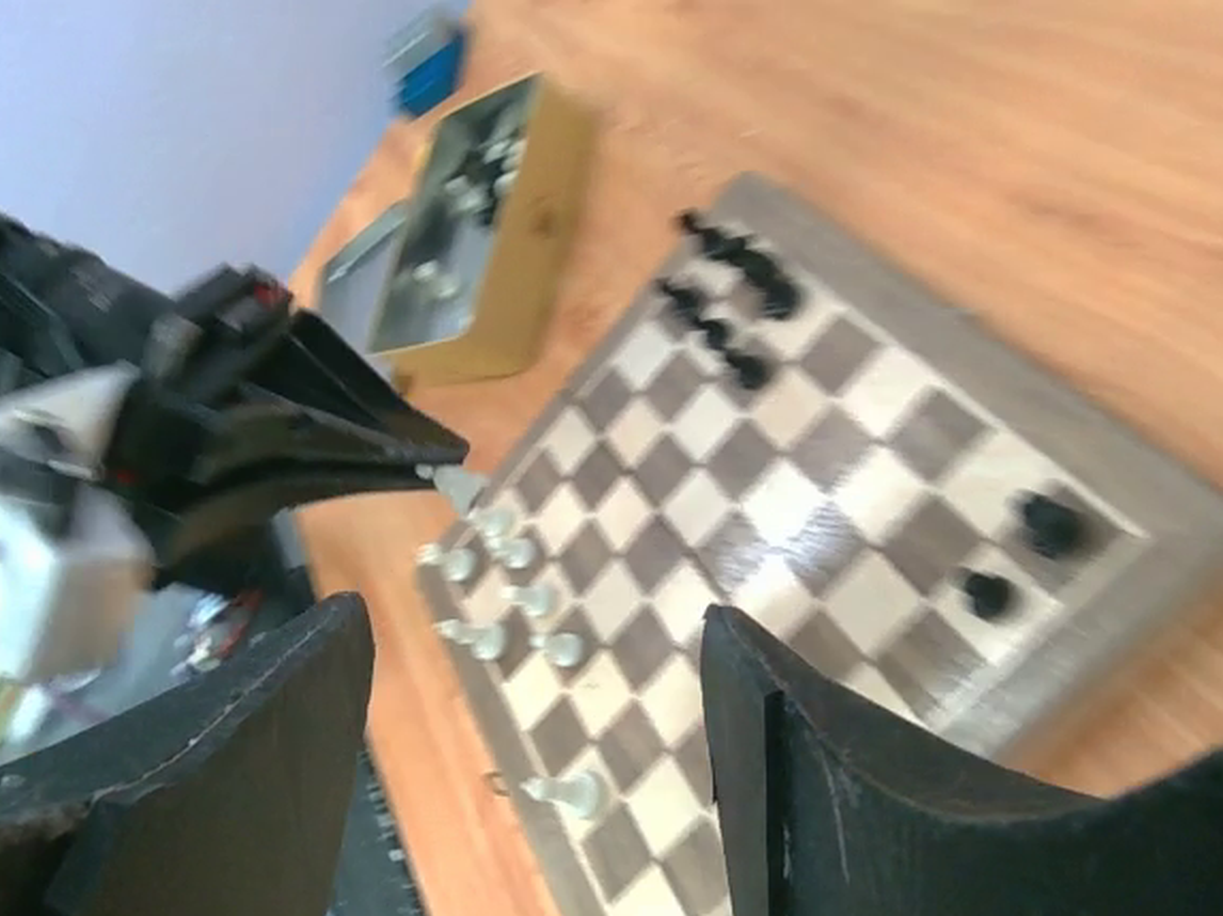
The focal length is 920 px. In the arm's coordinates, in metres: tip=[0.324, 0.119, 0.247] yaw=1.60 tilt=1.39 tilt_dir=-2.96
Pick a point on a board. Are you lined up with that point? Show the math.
Board: pixel (801, 500)
Going straight down, the gripper lands at: (997, 796)
Gap right in the image ≈ -0.047 m
Gap up in the image ≈ 0.117 m
Image right, in the arm's axes = (cos(yaw), sin(yaw)) = (cos(1.60), sin(1.60)) = (-0.029, 1.000)
Image up, in the arm's axes = (-sin(yaw), cos(yaw)) = (-1.000, -0.029)
Move = gap right × image right + gap up × image up = -0.047 × (-0.029, 1.000) + 0.117 × (-1.000, -0.029) = (-0.116, -0.050) m
Target = tip + move = (0.324, 0.119) + (-0.116, -0.050) = (0.208, 0.069) m
Length of the move = √((-0.116)² + (-0.050)²) = 0.126 m
Lined up (within 0.02 m)? 0.126 ≥ 0.02, so no
